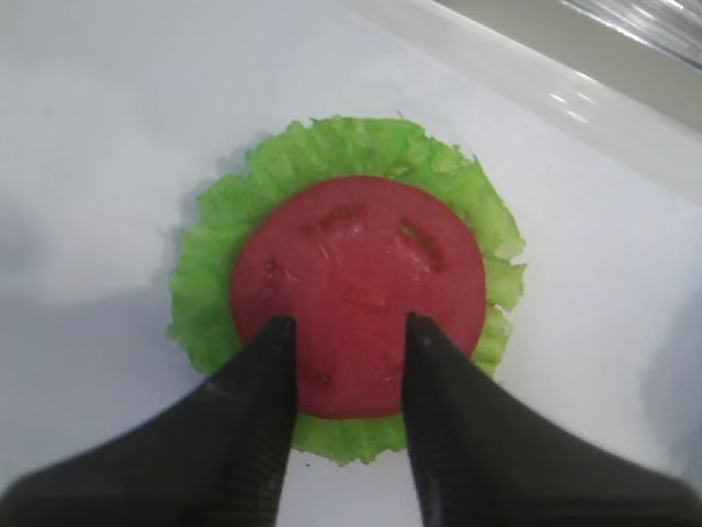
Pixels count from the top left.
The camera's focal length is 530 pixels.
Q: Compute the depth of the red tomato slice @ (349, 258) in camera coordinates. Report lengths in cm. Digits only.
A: 16.4
